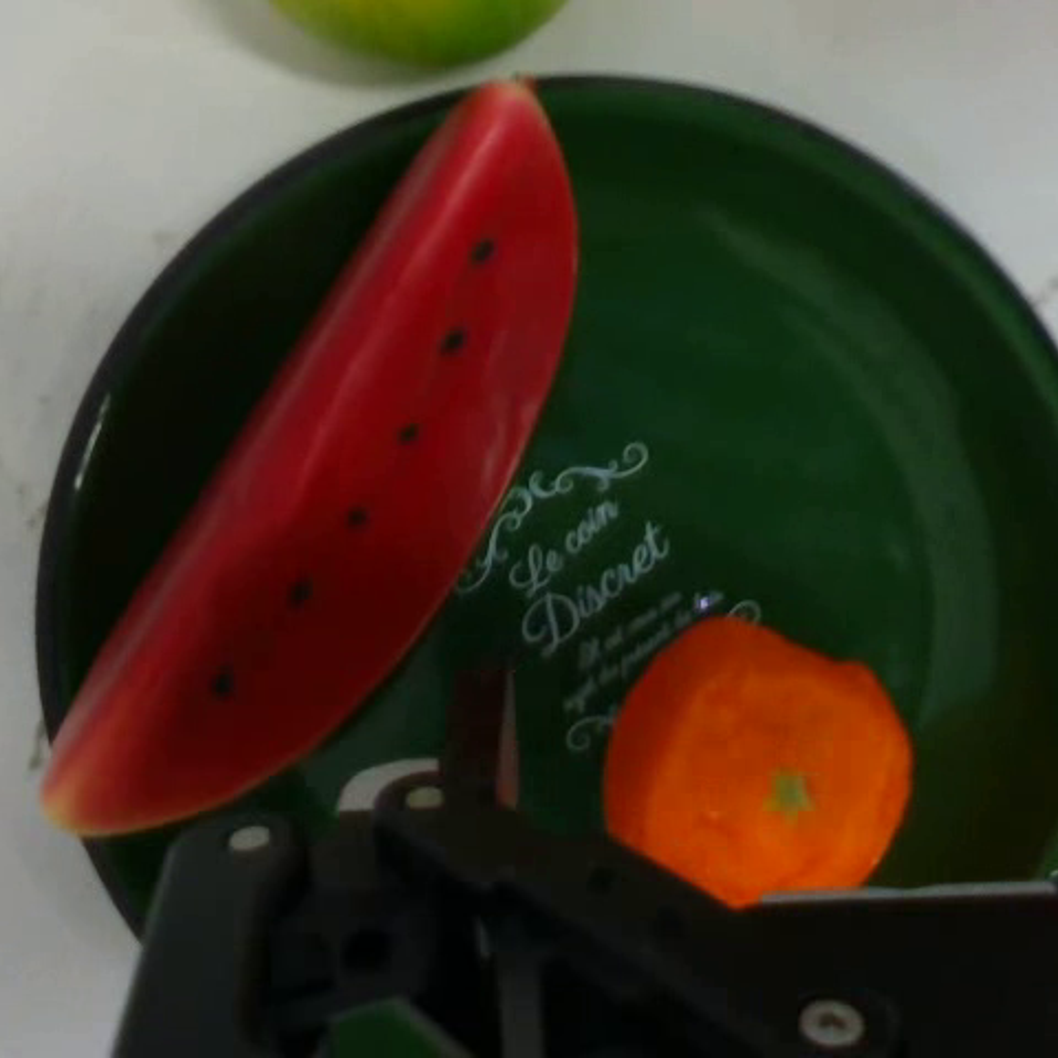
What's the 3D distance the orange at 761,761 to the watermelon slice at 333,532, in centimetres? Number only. 9.0
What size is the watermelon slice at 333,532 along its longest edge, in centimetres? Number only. 14.4
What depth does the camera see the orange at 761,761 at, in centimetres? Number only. 25.0
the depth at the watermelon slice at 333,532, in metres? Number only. 0.246
